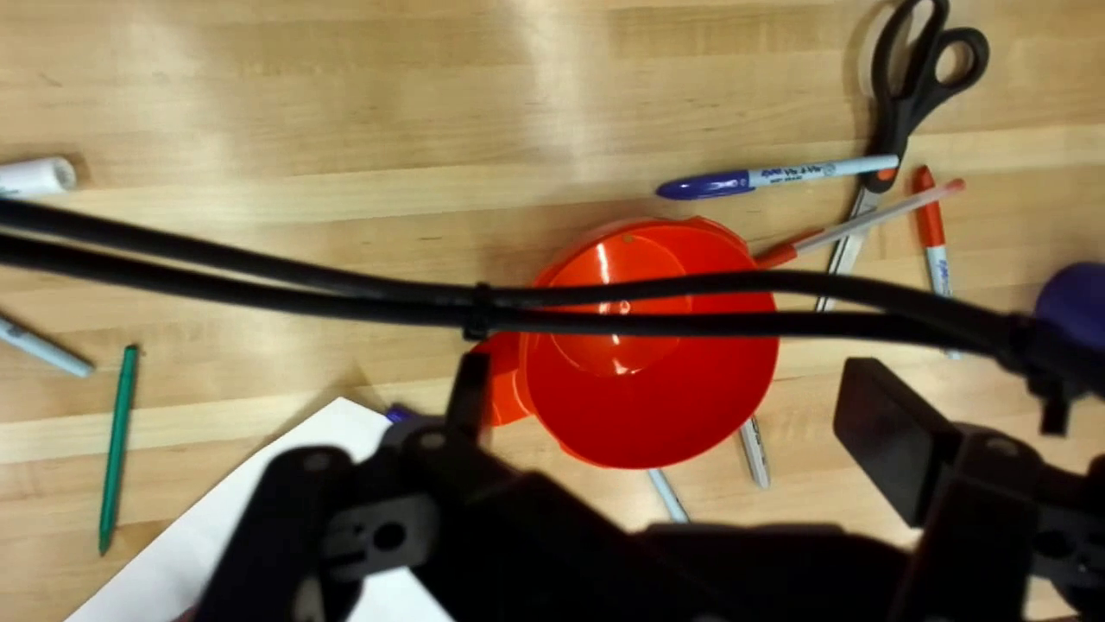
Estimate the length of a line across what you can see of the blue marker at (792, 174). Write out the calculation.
Physical size ~ 14.5 cm
Edges: (656, 193), (897, 161)
Apparent size = sqrt((897 - 656)**2 + (193 - 161)**2) = 243 px
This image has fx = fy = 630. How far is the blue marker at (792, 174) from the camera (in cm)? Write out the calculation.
Distance from the camera = focal length * physical size / apparent size = 630 * 14.5 / 243 = 37.6 cm
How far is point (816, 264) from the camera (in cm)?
41.2
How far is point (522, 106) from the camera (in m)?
0.359
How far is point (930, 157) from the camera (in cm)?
40.4
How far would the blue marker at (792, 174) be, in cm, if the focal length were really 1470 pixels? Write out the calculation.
Distance from the camera = focal length * physical size / apparent size = 1470 * 14.5 / 243 = 87.7 cm
